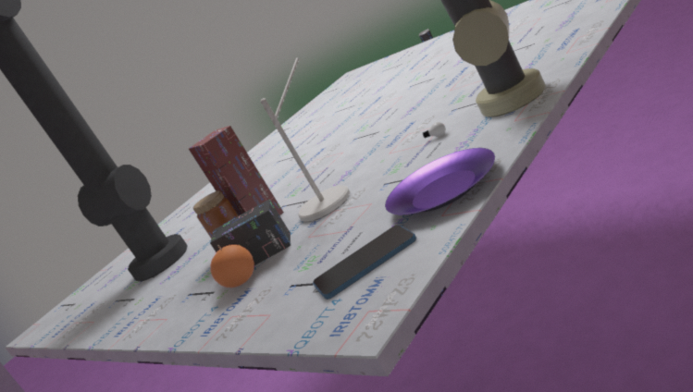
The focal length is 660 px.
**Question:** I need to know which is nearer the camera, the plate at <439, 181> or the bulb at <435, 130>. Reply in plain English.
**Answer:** The plate is in front.

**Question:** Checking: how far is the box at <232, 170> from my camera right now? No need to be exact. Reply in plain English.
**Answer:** Roughly 1291 millimeters.

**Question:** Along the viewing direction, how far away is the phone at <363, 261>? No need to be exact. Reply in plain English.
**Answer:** It's about 938 millimeters away.

